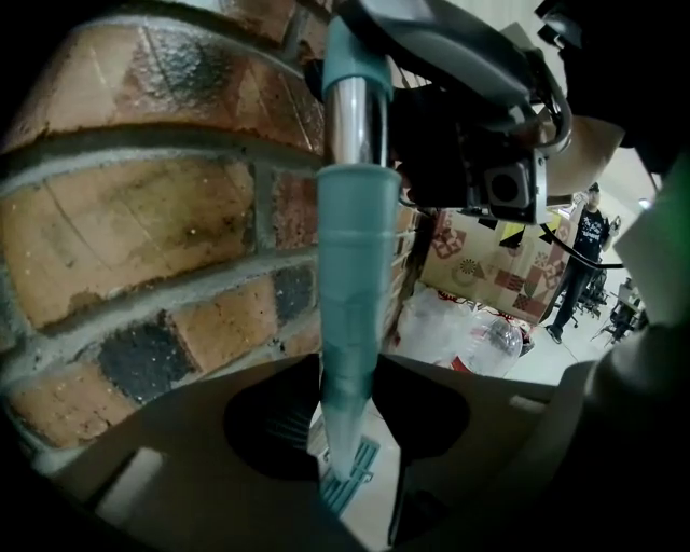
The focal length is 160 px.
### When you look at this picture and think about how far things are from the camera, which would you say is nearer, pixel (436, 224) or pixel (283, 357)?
Pixel (283, 357).

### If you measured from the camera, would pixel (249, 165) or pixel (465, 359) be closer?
Pixel (249, 165).

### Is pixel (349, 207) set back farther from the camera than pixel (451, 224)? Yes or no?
No.

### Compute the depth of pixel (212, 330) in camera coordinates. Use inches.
2.8 inches.

